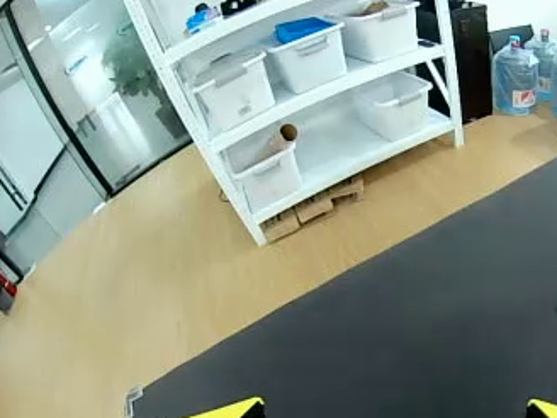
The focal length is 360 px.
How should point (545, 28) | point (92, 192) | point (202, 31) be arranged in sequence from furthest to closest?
point (92, 192)
point (545, 28)
point (202, 31)

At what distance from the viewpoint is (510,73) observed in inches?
62.16

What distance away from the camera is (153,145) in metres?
3.035

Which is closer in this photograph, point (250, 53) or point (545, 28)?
point (250, 53)

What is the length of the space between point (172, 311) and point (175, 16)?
136.3 centimetres

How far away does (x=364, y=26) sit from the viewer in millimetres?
1276

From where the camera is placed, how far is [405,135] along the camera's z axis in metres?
1.611

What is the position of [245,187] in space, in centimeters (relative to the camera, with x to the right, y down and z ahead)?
(-14.6, -9.3, 155.8)

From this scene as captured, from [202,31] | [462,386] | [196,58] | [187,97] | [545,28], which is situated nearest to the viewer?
[462,386]

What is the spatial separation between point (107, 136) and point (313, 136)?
196.5cm

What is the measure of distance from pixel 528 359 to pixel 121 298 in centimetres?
205.6

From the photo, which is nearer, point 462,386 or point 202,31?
point 462,386

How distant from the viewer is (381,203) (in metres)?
1.581

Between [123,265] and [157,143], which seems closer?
[123,265]

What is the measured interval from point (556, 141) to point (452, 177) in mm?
665

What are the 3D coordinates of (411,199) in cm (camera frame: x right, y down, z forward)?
(58.9, -5.0, 152.1)

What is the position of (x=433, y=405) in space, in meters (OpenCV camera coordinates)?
(0.132, 0.176, 0.262)

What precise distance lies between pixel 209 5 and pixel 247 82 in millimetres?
555

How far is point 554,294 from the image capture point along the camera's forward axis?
0.917 ft

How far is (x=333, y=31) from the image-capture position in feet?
4.067

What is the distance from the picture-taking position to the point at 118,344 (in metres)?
1.647

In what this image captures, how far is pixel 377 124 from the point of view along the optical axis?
164.4 centimetres

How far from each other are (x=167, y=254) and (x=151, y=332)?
506 millimetres
